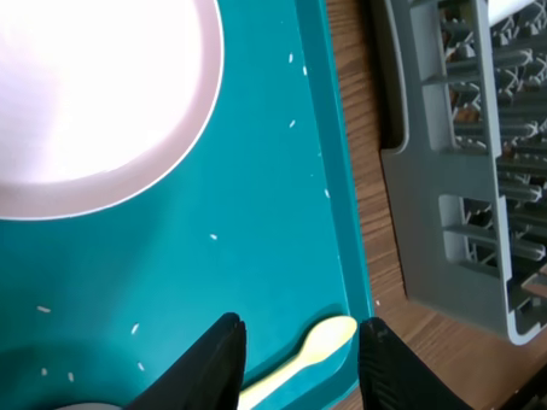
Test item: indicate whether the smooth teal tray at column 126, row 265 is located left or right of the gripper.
Going by the photo, left.
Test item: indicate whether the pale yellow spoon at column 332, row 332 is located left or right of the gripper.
Going by the photo, right.
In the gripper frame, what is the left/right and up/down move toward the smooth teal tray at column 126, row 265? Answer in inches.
The alignment correction needed for the smooth teal tray at column 126, row 265 in the tool frame is 4.3 in to the left and 2.9 in down.
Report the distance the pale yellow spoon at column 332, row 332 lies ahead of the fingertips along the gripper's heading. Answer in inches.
Close to 6.6 in.
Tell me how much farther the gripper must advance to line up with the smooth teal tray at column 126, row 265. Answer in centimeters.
About 12.6 cm.
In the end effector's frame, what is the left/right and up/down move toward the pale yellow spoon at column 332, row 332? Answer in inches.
The gripper should go 1.0 in to the right and 6.8 in down.
